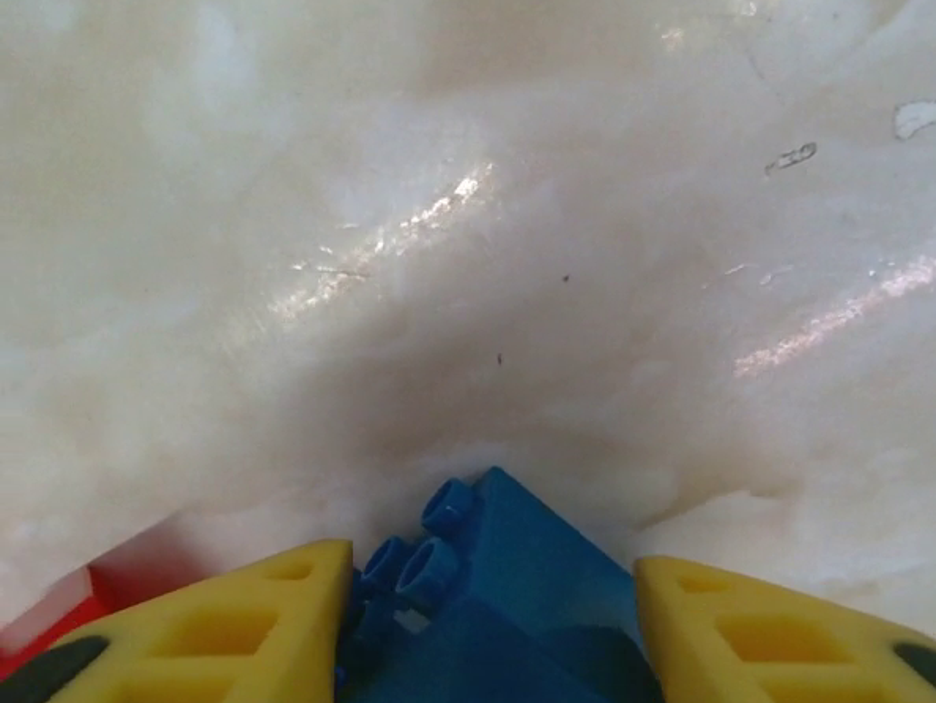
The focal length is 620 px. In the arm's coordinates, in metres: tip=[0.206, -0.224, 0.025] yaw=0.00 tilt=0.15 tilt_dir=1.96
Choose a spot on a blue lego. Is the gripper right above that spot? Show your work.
Blue lego: pixel (495, 620)
Spot straight below the gripper: (499, 576)
Gap right in the image ≈ 0.000 m
Gap up in the image ≈ 0.007 m, after correcting for the viewing angle (in raw pixels, the point is below the landing spot)
Image right, in the arm's axes = (cos(yaw), sin(yaw)) = (cos(0.00), sin(0.00)) = (1.000, 0.000)
Image up, in the arm's axes = (-sin(yaw), cos(yaw)) = (0.000, 1.000)
Move = gap right * image right + gap up * image up = 0.000 * (1.000, 0.000) + 0.007 * (0.000, 1.000) = (0.000, 0.007) m
Goal = tip + move = (0.206, -0.224) + (0.000, 0.007) = (0.206, -0.217) m
Distance to move = sqrt(0.000^2 + 0.007^2) = 0.007 m
Lined up (within 0.02 m)? 0.007 < 0.02, so yes
